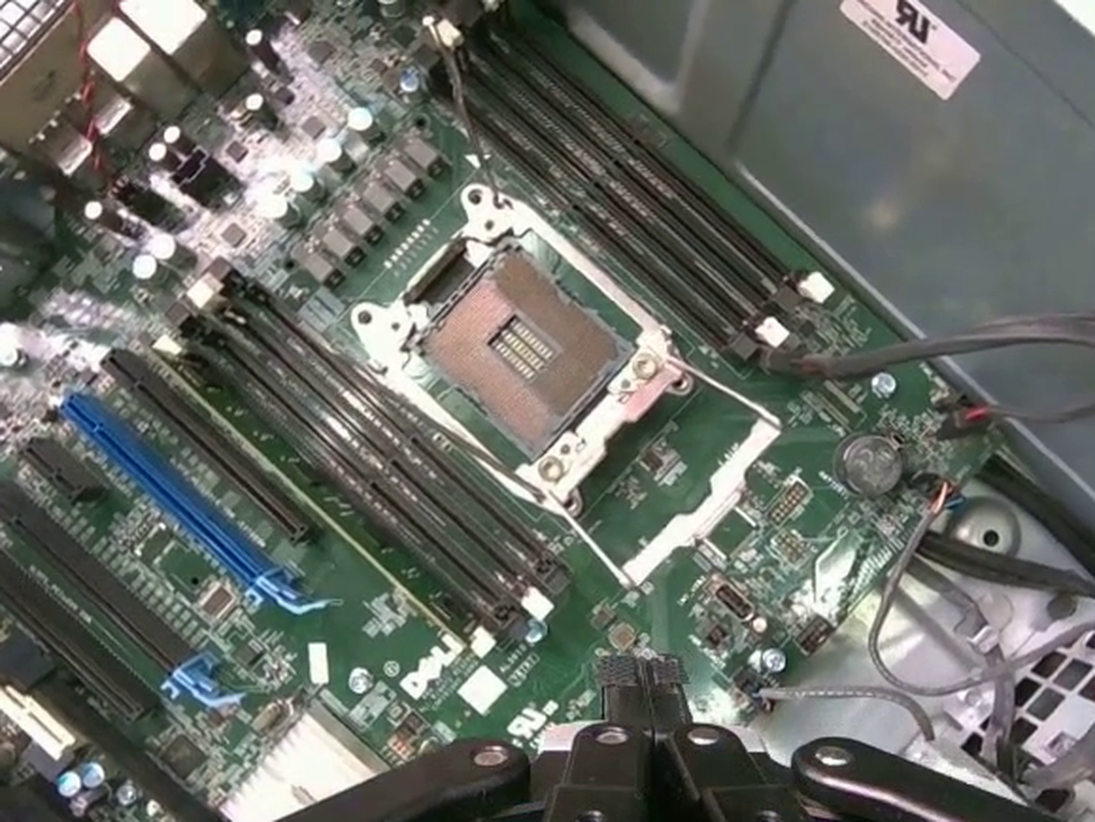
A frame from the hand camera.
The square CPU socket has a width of 6 centimeters.
